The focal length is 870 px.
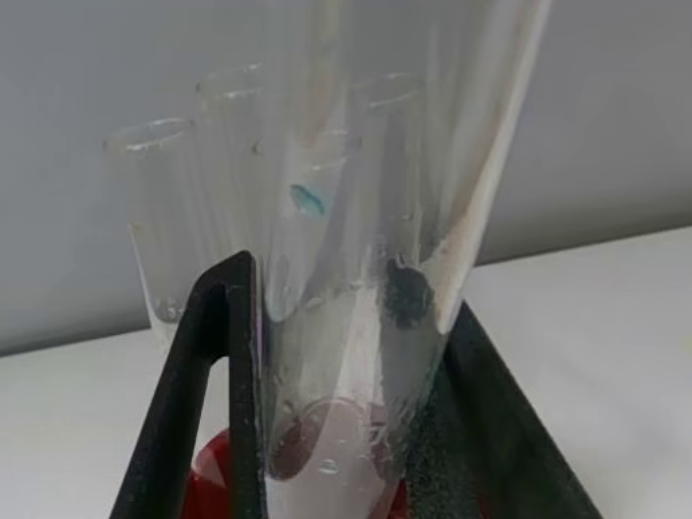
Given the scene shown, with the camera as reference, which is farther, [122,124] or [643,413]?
[643,413]

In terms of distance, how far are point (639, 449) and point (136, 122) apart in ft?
0.632

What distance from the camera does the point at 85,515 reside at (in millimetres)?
286

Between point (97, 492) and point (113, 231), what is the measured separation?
92 millimetres

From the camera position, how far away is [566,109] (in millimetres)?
300

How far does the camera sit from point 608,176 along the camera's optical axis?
33.1cm

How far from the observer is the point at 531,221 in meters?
0.342

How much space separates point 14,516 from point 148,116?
14.7 centimetres

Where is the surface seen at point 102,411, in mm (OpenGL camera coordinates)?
(-91, -57, -313)

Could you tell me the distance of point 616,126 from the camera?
312mm

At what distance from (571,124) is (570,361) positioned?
8.2 cm

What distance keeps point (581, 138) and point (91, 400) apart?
200mm

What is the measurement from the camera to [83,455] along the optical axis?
0.302 m

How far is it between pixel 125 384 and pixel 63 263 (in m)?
0.052

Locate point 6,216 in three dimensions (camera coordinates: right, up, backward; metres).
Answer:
(-0.115, 0.015, -0.283)

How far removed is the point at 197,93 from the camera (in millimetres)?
263

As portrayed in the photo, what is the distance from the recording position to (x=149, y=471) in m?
0.088

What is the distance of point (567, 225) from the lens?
1.147ft

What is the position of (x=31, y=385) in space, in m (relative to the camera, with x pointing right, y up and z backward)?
(-0.122, -0.049, -0.321)
